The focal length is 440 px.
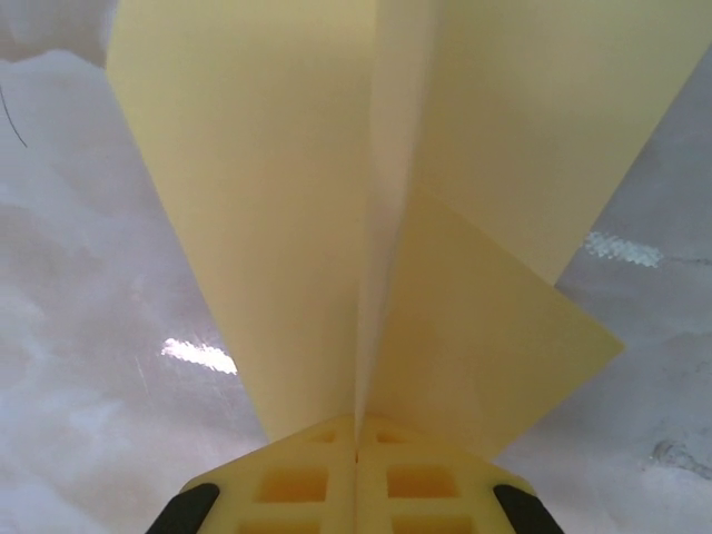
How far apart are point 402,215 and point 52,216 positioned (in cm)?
7.5

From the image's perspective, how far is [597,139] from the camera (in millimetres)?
80

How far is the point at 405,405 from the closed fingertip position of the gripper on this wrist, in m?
0.012

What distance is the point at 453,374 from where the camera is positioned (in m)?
0.092

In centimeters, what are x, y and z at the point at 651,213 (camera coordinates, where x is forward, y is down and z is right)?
(8.3, -1.1, 5.7)

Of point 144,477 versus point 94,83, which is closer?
point 94,83

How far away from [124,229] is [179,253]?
1.3 cm

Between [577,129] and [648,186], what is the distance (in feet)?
0.059

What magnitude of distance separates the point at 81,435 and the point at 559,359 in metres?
0.113

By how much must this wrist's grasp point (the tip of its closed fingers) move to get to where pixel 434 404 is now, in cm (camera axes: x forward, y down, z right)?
(0.1, -0.7, 1.6)

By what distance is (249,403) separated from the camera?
0.328 feet

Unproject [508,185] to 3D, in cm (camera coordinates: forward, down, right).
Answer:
(8.3, -1.6, 2.9)

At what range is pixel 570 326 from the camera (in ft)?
0.290

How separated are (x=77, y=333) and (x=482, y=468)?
0.299 ft

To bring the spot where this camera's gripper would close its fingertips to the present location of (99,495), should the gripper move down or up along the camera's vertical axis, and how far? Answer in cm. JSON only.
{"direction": "down", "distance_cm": 2.1}

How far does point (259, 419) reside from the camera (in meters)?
0.101

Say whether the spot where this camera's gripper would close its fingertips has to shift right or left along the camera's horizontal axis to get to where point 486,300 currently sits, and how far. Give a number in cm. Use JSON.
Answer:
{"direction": "right", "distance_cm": 2.6}

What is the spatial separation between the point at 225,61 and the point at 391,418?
0.262 feet

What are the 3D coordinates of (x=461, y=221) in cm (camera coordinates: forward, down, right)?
(8.5, -1.0, 2.0)

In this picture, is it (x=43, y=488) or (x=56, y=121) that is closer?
(x=56, y=121)

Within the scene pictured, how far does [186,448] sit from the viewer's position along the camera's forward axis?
10.4 centimetres

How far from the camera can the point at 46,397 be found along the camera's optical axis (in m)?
0.104

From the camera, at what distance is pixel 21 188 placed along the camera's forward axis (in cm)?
9.3

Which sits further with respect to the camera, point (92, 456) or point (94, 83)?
point (92, 456)

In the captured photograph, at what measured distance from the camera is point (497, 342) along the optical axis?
3.55 inches
